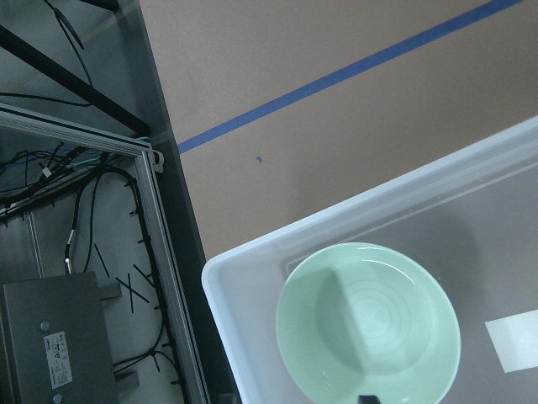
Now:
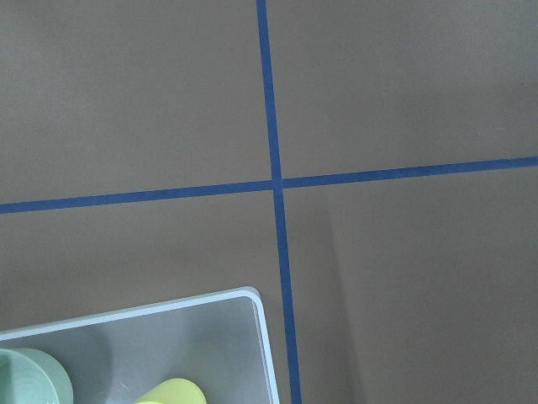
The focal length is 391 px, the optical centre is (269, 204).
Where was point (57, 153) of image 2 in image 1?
[327, 16]
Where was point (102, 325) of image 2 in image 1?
[449, 206]
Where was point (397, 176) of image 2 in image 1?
out of view
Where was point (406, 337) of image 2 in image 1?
out of view
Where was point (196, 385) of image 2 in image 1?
out of view
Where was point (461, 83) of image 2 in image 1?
out of view
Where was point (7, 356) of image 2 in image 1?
[331, 270]
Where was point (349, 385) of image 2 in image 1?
out of view
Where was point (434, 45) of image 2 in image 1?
out of view
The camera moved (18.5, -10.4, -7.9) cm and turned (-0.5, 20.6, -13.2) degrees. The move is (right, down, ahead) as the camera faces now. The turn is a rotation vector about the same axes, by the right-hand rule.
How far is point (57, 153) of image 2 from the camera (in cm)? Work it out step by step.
Match in image 1: (327, 16)
Lens distortion: small
Without the rotation = (327, 16) rotated by (0.5, -20.6, 13.2) degrees = (228, 15)
Shift in x = 228 - 57 = 171 px
Pixels from centre = 228 - 269 = -41 px
Depth = (focal length * move right - pixels from centre * move ahead) / shift = (391 * 18.5 - (-41) * (-7.9)) / 171 = (7233.5 - 323.9) / 171 = 6909.6 / 171 = 40.4 cm
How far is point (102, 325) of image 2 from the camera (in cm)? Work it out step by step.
Match in image 1: (449, 206)
Lens distortion: small
Without the rotation = (449, 206) rotated by (0.5, -20.6, 13.2) degrees = (294, 225)
Shift in x = 294 - 102 = 192 px
Pixels from centre = 294 - 269 = 25 px
Depth = (focal length * move right - pixels from centre * move ahead) / shift = (391 * 18.5 - 25 * (-7.9)) / 192 = (7233.5 - (-197.5)) / 192 = 7431 / 192 = 38.7 cm
